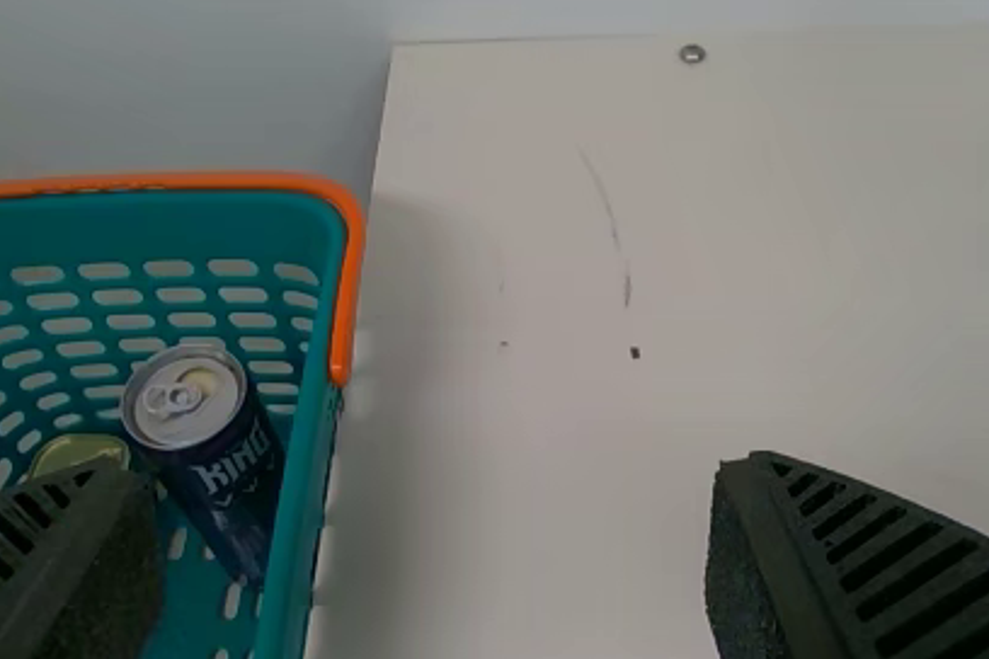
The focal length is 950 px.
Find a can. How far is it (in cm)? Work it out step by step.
Location: (192, 413)
Opposite edges: (173, 493), (270, 421)
Apparent span = √((270 − 173)² + (493 − 421)²) = 121 px
Physical span ≈ 5.2 cm
Distance = focal length × physical span ÷ apparent span = 950 × 5.2 ÷ 121 = 40.8 cm
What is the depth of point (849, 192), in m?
0.461
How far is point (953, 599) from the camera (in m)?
0.088
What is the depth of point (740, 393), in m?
0.403
